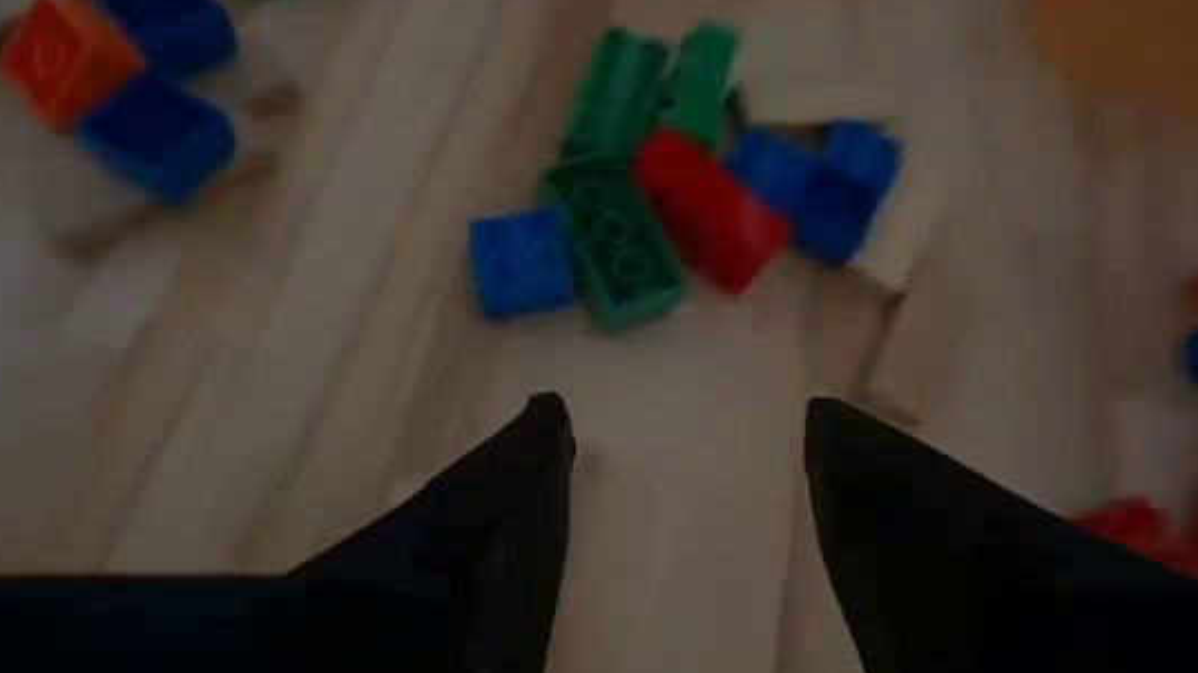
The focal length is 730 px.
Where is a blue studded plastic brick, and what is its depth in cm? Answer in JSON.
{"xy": [520, 257], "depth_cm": 25.6}
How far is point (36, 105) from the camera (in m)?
0.230
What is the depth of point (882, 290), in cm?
29.2
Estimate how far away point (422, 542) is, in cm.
6.3
